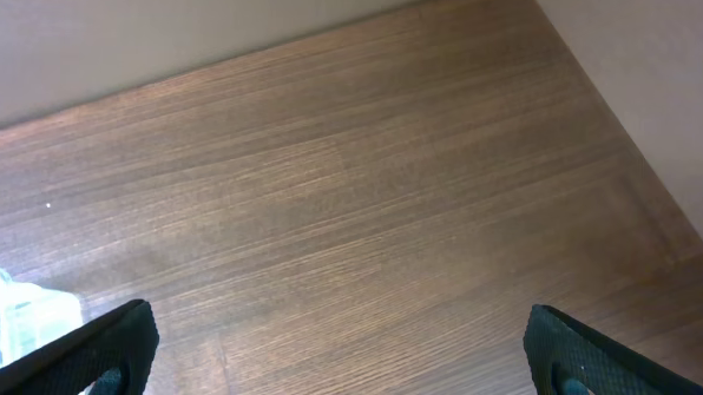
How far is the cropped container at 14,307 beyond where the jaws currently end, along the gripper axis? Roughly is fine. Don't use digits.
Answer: Twenty centimetres.
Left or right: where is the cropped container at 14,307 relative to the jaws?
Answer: Left.
